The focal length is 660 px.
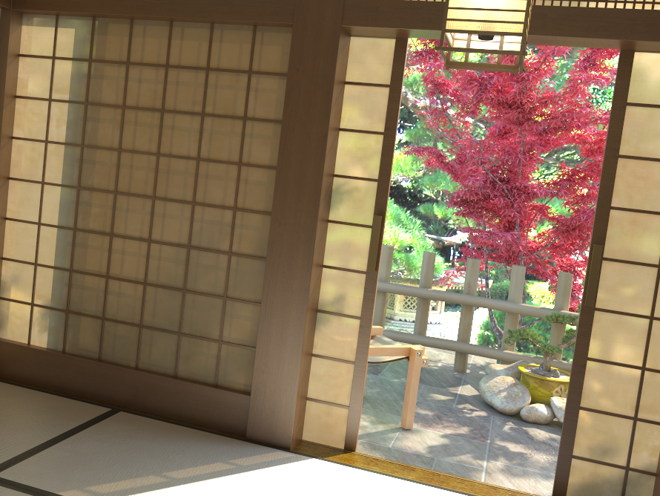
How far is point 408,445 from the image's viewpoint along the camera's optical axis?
13.4 ft

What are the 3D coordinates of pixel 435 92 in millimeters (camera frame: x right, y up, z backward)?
(1090, 1603, -6763)

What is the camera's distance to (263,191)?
3.58 meters

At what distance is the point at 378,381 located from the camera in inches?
211

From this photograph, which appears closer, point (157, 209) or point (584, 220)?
point (157, 209)

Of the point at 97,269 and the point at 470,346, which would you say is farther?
the point at 470,346

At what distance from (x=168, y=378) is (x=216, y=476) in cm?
82

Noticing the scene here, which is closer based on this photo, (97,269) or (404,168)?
(97,269)

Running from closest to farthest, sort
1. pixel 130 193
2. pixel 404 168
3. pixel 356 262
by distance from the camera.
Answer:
pixel 356 262 → pixel 130 193 → pixel 404 168

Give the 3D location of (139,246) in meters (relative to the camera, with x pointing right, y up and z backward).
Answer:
(-1.10, 0.01, -3.81)

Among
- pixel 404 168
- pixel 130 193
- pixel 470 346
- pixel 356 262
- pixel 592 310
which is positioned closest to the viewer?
pixel 592 310

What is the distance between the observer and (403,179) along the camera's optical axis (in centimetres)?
944

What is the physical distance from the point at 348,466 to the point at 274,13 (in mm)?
2372

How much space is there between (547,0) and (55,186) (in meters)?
2.93

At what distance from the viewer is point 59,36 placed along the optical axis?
3.89 metres

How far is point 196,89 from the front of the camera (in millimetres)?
3657

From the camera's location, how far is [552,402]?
4816mm

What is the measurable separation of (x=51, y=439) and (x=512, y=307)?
3889 millimetres

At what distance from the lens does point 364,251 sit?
3552 millimetres

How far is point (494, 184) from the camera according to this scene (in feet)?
20.4

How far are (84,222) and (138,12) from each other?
49.4 inches

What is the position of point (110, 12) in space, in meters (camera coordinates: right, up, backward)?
(-1.24, 1.33, -3.68)

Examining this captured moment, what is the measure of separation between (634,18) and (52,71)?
125 inches
